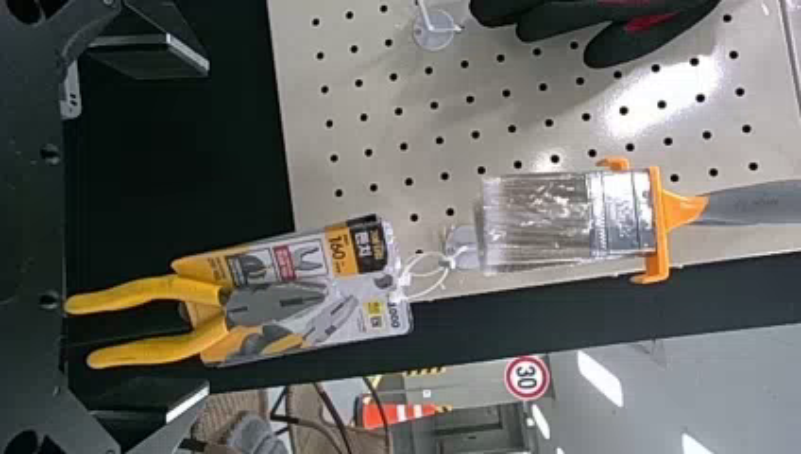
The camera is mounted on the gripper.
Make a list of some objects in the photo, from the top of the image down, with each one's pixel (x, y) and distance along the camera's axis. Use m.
1. clear plastic hook: [435, 29]; 0.326 m
2. round speed limit sign: [528, 377]; 3.964 m

